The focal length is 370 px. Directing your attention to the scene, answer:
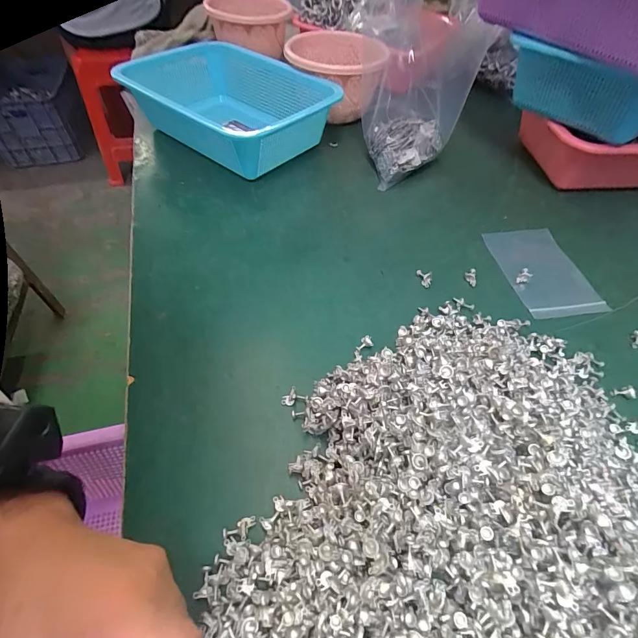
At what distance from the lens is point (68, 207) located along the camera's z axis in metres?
1.412

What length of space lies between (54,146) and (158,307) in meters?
1.600

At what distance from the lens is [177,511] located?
24.0 cm

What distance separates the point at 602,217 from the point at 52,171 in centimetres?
185.1

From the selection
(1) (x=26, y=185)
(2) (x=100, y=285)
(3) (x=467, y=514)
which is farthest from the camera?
(1) (x=26, y=185)

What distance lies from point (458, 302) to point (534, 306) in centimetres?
7.7

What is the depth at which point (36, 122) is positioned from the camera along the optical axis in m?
1.431

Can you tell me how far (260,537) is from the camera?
0.230 metres

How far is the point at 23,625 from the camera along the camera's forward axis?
158 millimetres

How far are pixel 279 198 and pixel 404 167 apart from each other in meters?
0.167

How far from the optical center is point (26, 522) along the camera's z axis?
0.628ft

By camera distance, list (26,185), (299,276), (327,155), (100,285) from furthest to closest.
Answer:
1. (26,185)
2. (100,285)
3. (327,155)
4. (299,276)

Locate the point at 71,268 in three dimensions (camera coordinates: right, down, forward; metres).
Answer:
(-0.815, -0.166, 1.220)

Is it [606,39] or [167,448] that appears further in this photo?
[606,39]

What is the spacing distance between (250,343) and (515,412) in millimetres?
206

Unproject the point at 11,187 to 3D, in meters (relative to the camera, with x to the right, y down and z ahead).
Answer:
(-1.236, -0.531, 1.490)

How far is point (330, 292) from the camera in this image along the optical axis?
1.191 feet

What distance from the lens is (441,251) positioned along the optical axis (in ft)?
1.302

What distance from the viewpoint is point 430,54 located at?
60.6 cm

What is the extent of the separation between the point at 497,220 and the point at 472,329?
181 mm

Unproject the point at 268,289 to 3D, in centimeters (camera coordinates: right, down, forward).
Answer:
(-4.9, -2.9, 35.8)

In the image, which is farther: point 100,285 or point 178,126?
point 100,285
